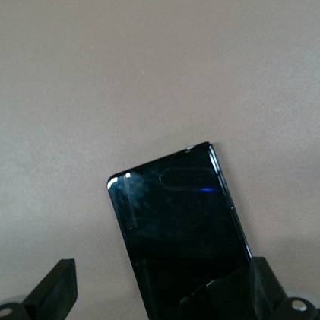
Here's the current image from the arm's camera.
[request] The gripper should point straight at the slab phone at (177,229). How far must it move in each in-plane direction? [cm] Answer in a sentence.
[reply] Getting the TCP in line with the slab phone at (177,229) takes 0.7 centimetres right and 1.4 centimetres up.
